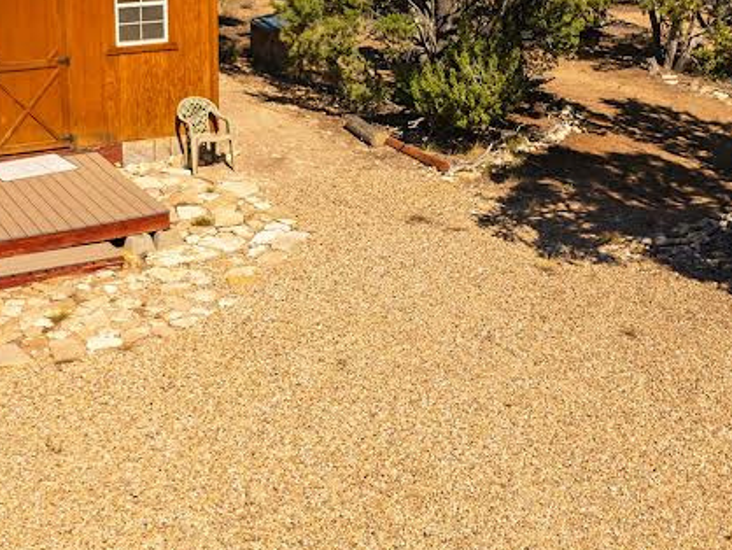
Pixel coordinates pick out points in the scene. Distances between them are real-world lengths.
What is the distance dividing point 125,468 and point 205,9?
7.75m

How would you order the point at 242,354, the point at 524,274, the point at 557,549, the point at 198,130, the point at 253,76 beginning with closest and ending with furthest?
the point at 557,549, the point at 242,354, the point at 524,274, the point at 198,130, the point at 253,76

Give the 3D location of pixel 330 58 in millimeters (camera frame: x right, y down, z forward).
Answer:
(-621, -3726, 16718)

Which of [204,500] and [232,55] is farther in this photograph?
[232,55]

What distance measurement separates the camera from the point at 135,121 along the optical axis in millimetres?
13571

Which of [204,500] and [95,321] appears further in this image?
[95,321]

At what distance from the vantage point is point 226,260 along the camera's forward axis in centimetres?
1126

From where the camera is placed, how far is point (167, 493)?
7476 mm

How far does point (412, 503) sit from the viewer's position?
7556mm

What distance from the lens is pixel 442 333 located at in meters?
9.99

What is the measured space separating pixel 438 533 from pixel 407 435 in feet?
3.91

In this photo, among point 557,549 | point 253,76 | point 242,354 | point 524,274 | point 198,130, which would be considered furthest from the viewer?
point 253,76

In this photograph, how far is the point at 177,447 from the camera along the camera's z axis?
7986mm

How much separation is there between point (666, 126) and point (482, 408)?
36.0ft

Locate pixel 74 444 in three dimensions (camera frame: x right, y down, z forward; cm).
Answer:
(-230, 131, 792)

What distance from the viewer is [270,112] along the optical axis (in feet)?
56.6

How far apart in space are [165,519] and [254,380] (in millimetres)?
1956

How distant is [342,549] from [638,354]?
406cm

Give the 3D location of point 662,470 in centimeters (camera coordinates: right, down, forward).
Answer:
(229, 148, 810)

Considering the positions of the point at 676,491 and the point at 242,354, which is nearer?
the point at 676,491

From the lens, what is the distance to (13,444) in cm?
788

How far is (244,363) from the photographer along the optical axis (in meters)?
9.22

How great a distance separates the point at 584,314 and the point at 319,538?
4.53 m
